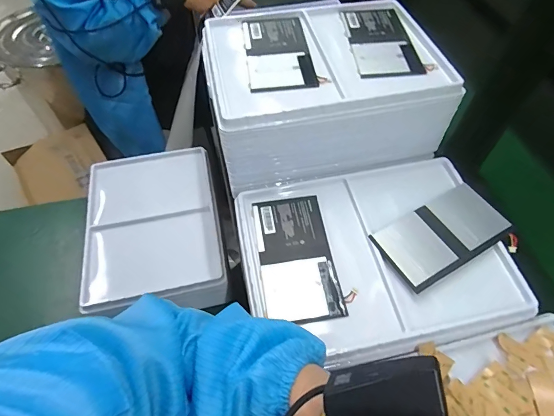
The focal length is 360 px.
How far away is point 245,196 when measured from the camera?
509mm

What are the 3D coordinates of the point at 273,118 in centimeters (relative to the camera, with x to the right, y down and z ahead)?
(-0.4, -11.2, 45.1)

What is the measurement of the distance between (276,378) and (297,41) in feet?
1.53

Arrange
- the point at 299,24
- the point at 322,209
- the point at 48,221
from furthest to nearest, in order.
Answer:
the point at 48,221
the point at 299,24
the point at 322,209

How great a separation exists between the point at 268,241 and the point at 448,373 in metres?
0.26

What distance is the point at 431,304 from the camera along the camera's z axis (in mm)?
413

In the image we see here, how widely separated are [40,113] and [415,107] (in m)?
1.45

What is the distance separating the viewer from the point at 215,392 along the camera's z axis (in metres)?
0.27

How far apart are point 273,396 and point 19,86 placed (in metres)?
1.42

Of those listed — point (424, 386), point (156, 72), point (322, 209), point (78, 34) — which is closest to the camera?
point (424, 386)

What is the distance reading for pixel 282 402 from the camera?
0.852 feet

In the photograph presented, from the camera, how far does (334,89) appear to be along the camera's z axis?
47.7 centimetres

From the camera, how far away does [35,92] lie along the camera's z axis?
1.30 m

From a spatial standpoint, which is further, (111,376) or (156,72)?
(156,72)

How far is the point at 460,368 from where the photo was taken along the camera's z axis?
0.40 metres

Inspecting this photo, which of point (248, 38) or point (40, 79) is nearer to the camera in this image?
point (248, 38)

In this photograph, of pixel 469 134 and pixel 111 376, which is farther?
pixel 469 134

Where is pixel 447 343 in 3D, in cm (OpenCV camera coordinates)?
(19.9, 15.9, 41.6)

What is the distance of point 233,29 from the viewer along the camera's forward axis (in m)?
0.55

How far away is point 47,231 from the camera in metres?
0.82

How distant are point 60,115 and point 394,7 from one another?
137.4 centimetres

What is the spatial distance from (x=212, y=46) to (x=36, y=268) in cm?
62.3

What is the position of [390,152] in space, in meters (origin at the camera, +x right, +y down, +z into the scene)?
(0.174, -0.084, 0.546)
